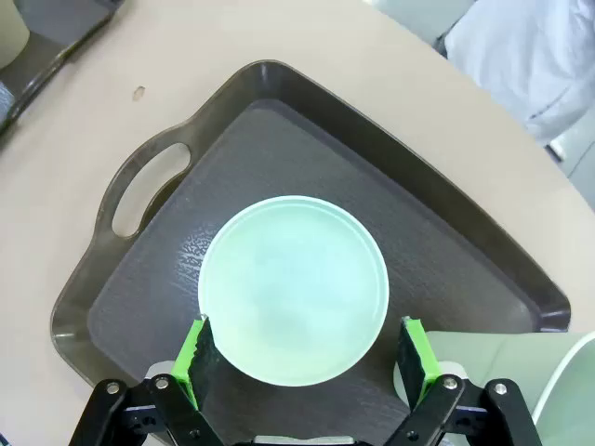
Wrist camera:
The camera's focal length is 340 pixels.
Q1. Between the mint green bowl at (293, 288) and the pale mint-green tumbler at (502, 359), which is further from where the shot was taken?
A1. the mint green bowl

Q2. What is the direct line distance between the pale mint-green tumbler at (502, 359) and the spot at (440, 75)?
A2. ~28.0 cm

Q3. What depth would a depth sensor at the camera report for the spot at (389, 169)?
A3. Depth: 26.4 cm.

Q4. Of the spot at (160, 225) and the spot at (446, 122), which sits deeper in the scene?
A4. My answer is the spot at (446, 122).

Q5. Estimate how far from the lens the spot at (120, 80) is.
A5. The depth is 25.5 cm.

